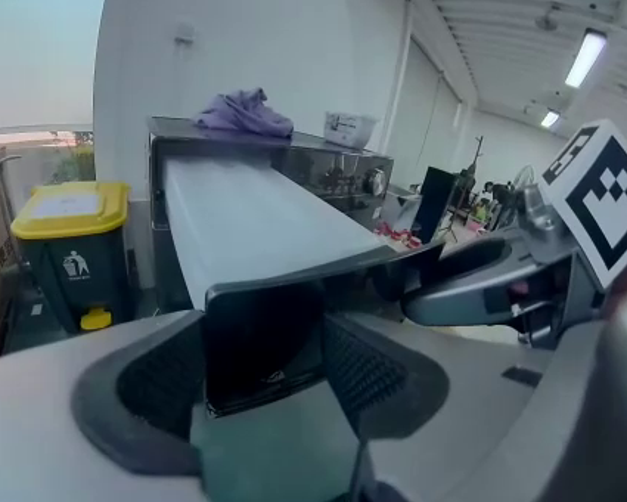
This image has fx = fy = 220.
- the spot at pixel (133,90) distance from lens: 55cm
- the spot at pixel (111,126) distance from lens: 56cm
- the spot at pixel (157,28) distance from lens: 46cm
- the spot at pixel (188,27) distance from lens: 54cm
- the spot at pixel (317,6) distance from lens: 86cm
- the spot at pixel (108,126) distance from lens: 55cm
